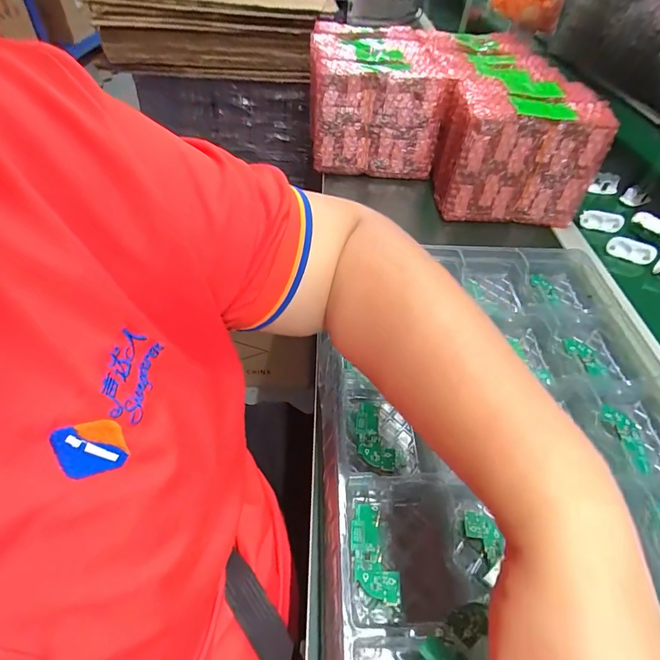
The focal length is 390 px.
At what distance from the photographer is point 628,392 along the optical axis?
0.359 m

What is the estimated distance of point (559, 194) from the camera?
1.822 feet

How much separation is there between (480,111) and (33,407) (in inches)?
22.29

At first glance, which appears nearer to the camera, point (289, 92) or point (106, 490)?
point (106, 490)

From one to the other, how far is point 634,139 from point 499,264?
822mm

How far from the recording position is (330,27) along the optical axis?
735 millimetres

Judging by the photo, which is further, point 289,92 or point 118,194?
point 289,92

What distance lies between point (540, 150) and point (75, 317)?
58.4 centimetres

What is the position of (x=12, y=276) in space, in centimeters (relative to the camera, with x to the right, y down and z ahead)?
(-11.6, -2.0, 14.2)

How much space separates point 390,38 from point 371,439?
77.2 centimetres

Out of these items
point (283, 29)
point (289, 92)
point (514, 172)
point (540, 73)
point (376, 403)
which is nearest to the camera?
point (376, 403)

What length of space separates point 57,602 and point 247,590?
0.157m

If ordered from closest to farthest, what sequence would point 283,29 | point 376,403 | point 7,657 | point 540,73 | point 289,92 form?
point 7,657, point 376,403, point 540,73, point 283,29, point 289,92

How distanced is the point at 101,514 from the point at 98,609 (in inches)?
1.41

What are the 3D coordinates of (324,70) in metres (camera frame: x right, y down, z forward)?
(-0.008, -0.383, 0.572)

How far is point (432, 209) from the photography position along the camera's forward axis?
0.625 m

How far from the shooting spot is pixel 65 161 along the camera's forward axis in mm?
157

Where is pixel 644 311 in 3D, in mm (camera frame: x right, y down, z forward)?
(455, -27, 560)

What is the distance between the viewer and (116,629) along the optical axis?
0.160 meters

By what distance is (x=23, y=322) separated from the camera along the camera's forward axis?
14.6 cm

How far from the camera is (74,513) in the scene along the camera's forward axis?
0.158 meters

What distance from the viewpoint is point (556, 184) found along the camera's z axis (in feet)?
1.804

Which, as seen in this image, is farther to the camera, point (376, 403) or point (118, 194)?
point (376, 403)
